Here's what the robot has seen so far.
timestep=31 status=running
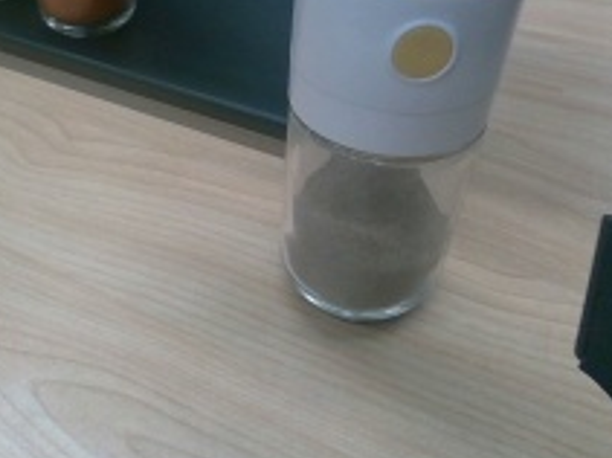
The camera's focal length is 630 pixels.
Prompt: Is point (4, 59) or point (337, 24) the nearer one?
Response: Point (337, 24).

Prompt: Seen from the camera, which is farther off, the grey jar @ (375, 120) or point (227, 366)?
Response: Point (227, 366).

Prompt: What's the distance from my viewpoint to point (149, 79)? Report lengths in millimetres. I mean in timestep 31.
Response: 323 mm.

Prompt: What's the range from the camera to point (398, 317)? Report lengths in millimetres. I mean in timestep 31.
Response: 239 mm.

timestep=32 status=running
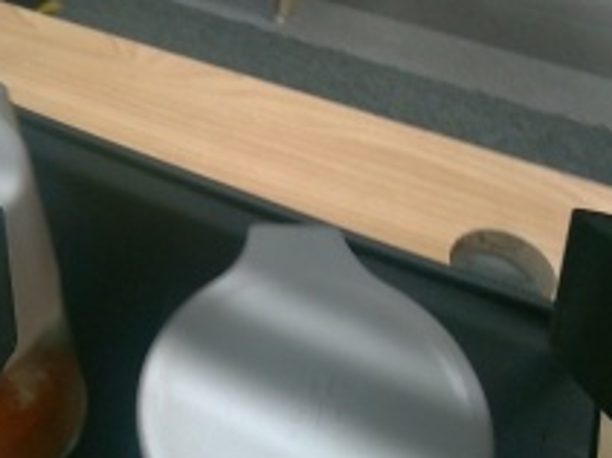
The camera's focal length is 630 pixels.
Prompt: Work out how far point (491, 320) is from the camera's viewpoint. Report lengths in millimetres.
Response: 292 mm.

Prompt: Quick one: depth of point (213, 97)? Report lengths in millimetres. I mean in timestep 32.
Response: 388 mm.

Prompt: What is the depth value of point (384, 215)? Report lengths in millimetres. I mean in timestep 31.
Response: 192 mm.

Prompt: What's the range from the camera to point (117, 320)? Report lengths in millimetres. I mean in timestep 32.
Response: 261 mm.

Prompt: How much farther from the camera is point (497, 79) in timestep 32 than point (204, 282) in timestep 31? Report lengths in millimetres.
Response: 1311 mm.

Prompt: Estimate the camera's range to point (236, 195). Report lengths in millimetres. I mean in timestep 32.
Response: 311 mm.

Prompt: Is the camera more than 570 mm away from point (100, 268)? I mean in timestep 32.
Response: Nope.

